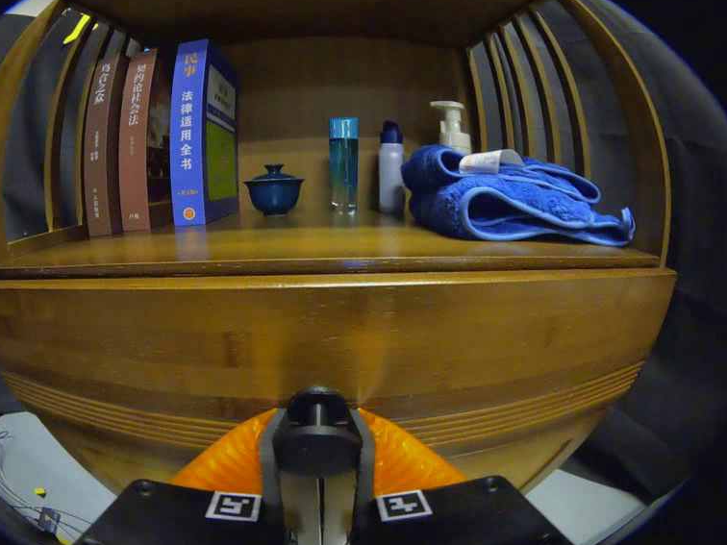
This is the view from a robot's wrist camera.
1. Can you see the drawer?
yes
2. What distance is the spot at x=577, y=316 from the camera at, in m?
~0.147 m
3. How far is the small lidded cup at x=274, y=189 located from the spot at x=210, y=497, in m?
~0.353 m
4. Could you check if the folded blue towel at x=514, y=203 is closer to the camera than 0.08 m?
no
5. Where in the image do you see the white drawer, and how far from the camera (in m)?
can't see any white drawer
6. Depth to the spot at x=173, y=67, please. [m]
~0.257 m
